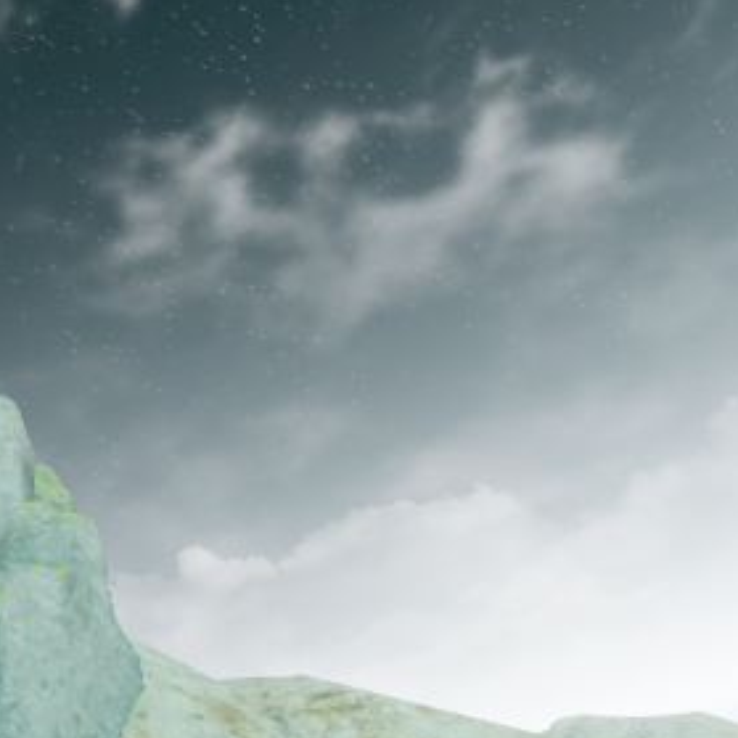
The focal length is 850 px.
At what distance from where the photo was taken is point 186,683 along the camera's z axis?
64.6ft

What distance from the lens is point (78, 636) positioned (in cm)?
1767

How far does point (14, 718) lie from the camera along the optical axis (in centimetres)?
1550

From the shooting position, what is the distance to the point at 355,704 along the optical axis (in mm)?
19589

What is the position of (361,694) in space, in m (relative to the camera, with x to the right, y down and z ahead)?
(-0.33, 7.65, 19.93)

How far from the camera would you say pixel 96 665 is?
17.8 metres

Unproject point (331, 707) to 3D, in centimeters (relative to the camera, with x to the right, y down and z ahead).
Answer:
(-99, 784, 1958)

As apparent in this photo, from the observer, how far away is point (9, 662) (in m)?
16.0

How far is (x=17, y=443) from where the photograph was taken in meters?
21.1

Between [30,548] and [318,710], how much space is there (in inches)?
307

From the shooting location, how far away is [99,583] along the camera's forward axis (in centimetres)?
1963

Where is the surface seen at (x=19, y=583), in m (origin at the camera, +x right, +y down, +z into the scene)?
(-7.43, 4.51, 17.12)

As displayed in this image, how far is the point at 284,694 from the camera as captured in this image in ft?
66.1
